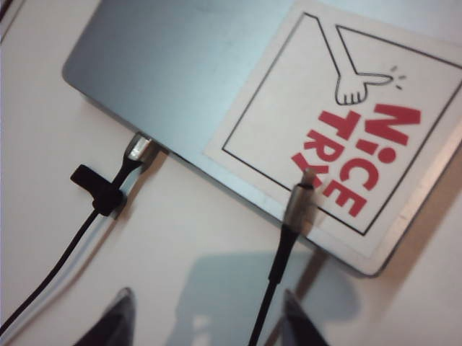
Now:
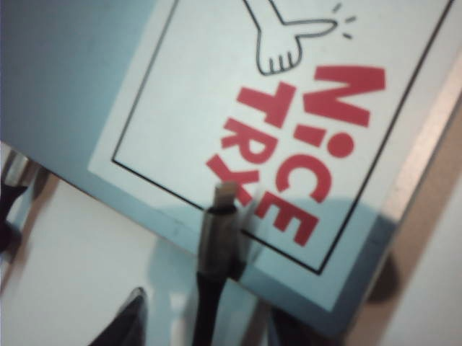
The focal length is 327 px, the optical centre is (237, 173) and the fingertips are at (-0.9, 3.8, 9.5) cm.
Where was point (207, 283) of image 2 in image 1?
[289, 232]
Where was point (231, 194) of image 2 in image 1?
[310, 178]
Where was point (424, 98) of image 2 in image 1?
[443, 132]
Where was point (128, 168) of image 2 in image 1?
[233, 155]
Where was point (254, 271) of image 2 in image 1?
[318, 230]
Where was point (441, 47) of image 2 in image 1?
[457, 105]
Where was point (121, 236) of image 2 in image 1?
[210, 206]
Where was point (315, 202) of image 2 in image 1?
[365, 190]
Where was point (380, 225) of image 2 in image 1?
[407, 208]
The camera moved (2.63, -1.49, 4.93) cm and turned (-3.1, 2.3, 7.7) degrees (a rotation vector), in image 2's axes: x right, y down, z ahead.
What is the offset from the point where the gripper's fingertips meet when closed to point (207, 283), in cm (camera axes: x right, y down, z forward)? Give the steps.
Same point in image 1: (289, 232)
Lens distortion: small
Corrected for the turn = (289, 232) rotated by (3.1, -2.3, -7.7) degrees = (281, 207)
Parallax in y = 207 − 283 = -76 px
Pixels from centre = 207 − 173 = 34 px
Depth = (focal length × move down − pixels from centre × move ahead) ÷ parallax = (327 × (-1.49) − 34 × 4.93) ÷ (-76) = (-487.23 − 167.62) ÷ (-76) = -654.85 ÷ (-76) = 8.6 cm
Right of the camera = (x − centre x) × depth ÷ focal length = (207 − 237) × 8.6 ÷ 327 = -0.8 cm
Down from the camera = (y − centre y) × depth ÷ focal length = (283 − 173) × 8.6 ÷ 327 = 2.9 cm
From the fingertips = (right, down, depth) − fingertips = (-0.8, 2.9, 8.6) − (-0.9, 3.8, 9.5) = (0.1, -0.9, -0.9) cm
Between the fingers? maybe
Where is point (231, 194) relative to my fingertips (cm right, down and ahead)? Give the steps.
Same point in image 1: (310, 178)
Lens distortion: small
Corrected for the turn = (310, 178) rotated by (3.1, -2.3, -7.7) degrees = (295, 151)
Parallax in x = 295 − 231 = 64 px
Pixels from centre = 295 − 237 = 58 px
Depth = (focal length × move right − pixels from centre × move ahead) ÷ parallax = (327 × 2.63 − 58 × 4.93) ÷ 64 = (860.01 − 285.94) ÷ 64 = 574.07 ÷ 64 = 9.0 cm
Right of the camera = (x − centre x) × depth ÷ focal length = (231 − 237) × 9.0 ÷ 327 = -0.2 cm
Down from the camera = (y − centre y) × depth ÷ focal length = (194 − 173) × 9.0 ÷ 327 = 0.6 cm
From the fingertips = (right, down, depth) − fingertips = (-0.2, 0.6, 9.0) − (-0.9, 3.8, 9.5) = (0.7, -3.2, -0.5) cm
Between the fingers? no
